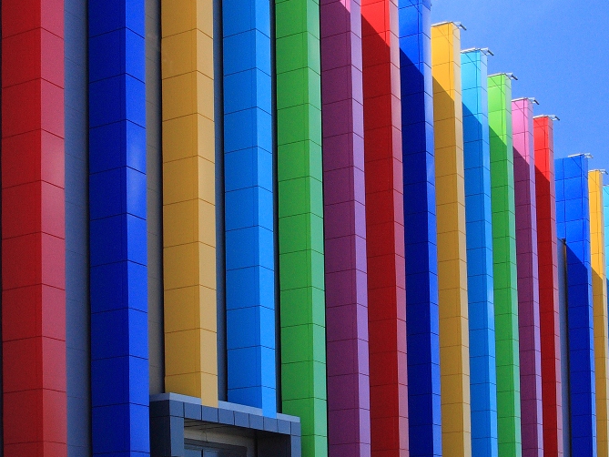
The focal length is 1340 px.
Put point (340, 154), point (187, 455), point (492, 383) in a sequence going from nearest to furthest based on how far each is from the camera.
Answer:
point (187, 455)
point (340, 154)
point (492, 383)

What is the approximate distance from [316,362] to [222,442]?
415 centimetres

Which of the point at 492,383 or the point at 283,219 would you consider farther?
the point at 492,383

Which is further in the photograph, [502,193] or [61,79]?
[502,193]

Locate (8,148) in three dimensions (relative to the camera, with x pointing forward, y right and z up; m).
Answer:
(27.45, -6.13, 1.65)

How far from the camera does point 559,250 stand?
6264 cm

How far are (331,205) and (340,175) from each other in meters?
0.95

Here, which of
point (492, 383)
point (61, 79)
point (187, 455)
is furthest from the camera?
point (492, 383)

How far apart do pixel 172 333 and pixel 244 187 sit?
5.12 meters

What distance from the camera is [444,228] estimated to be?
4782 cm

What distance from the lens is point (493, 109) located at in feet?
180

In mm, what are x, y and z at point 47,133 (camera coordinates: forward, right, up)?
(27243, -5272, 1951)

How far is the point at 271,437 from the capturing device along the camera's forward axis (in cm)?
3577

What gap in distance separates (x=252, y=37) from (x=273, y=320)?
25.1ft

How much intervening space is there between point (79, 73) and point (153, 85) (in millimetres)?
3312

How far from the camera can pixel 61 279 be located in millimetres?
27324

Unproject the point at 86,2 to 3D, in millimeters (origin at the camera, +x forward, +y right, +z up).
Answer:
(30767, -5052, 5258)

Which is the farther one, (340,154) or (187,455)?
(340,154)

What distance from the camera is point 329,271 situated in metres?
39.9

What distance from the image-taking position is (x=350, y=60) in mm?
40777

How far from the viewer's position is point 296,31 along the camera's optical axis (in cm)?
3884

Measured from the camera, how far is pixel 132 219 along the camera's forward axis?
2956 centimetres

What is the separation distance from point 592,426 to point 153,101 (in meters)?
33.5
